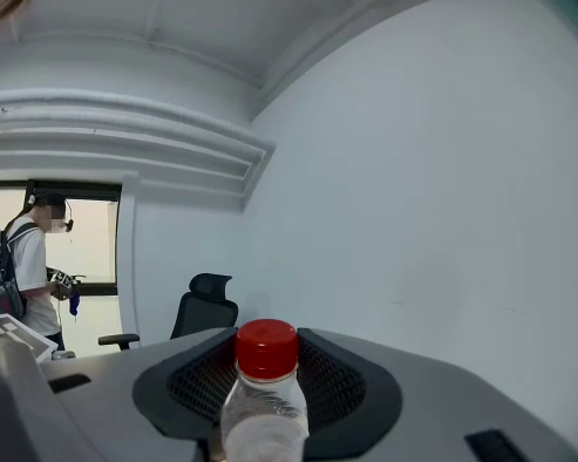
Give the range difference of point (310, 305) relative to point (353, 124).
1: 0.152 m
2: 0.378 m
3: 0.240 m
1
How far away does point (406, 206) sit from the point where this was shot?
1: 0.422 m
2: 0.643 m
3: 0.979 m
2
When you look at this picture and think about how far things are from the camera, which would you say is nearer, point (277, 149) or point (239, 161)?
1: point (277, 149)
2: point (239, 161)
1
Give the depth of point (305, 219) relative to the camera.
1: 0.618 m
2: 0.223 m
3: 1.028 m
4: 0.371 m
3
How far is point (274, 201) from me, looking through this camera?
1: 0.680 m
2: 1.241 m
2
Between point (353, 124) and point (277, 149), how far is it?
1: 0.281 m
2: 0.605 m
2
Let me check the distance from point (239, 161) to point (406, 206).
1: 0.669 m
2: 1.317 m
2
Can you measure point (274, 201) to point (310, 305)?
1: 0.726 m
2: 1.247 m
1
